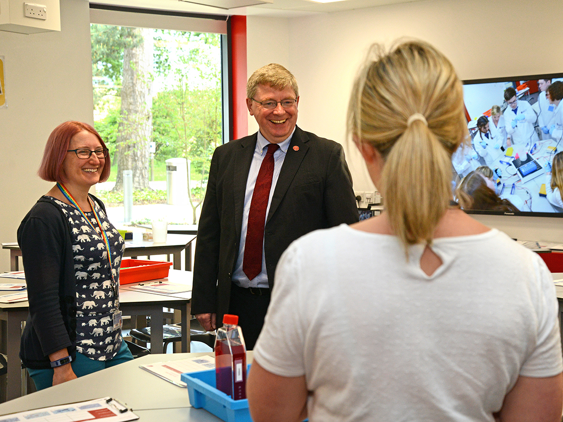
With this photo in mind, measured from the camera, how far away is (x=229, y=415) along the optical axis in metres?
1.44

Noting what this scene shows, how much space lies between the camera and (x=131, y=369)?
6.34 ft

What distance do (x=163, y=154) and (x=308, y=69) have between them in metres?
1.86

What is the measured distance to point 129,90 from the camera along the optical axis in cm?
627

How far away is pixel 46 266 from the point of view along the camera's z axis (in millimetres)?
1952

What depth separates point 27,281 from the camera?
1.99 m

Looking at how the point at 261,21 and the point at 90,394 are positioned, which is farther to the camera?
the point at 261,21

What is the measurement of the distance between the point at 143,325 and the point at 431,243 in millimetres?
4132

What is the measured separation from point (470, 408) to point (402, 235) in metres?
0.29

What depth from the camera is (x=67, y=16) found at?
5.44 metres

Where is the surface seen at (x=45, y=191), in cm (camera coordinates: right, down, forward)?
(-218, -18, 544)

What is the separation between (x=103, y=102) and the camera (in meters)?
6.08

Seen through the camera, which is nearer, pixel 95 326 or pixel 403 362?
pixel 403 362

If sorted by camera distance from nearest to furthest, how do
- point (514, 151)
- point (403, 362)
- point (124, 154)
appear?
point (403, 362)
point (514, 151)
point (124, 154)

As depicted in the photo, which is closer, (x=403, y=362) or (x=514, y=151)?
(x=403, y=362)

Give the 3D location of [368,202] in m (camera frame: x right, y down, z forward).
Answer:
(0.90, -0.09, 6.01)

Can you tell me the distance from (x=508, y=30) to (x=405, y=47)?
4.84 meters

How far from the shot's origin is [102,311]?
83.2 inches

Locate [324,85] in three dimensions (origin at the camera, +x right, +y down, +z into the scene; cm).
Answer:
(47, -137, 640)

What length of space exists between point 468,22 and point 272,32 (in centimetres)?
209

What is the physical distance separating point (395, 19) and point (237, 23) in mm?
1745

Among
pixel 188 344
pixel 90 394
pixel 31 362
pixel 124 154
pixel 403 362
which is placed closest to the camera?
pixel 403 362

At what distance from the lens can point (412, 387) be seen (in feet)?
2.80
